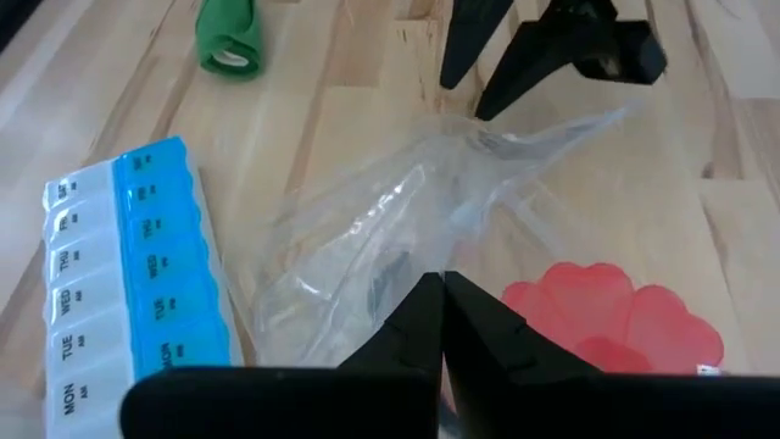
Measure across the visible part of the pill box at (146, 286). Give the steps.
Actual size ≈ 9.7 cm
Opposite edges: (43, 310), (221, 270)
Size in pixels = sqrt((221 - 43)^2 + (310 - 270)^2) = 182 px
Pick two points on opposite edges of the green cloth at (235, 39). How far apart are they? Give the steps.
Actual size ≈ 4.8 cm
Opposite edges: (196, 39), (260, 39)
Size in pixels = 260 - 196 = 64 px
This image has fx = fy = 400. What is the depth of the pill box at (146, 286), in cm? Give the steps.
Distance from the camera = focal length * actual size / size in pixels = 400 * 9.7 / 182 = 21.3 cm
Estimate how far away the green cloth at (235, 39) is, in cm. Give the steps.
Distance from the camera = focal length * actual size / size in pixels = 400 * 4.8 / 64 = 30.0 cm
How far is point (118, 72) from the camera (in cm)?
34.7
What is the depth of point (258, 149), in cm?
29.7
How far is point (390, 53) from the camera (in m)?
0.34
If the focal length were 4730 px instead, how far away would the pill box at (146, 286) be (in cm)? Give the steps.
Distance from the camera = focal length * actual size / size in pixels = 4730 * 9.7 / 182 = 252.1 cm
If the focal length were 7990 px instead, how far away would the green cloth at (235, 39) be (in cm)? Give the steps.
Distance from the camera = focal length * actual size / size in pixels = 7990 * 4.8 / 64 = 599.2 cm
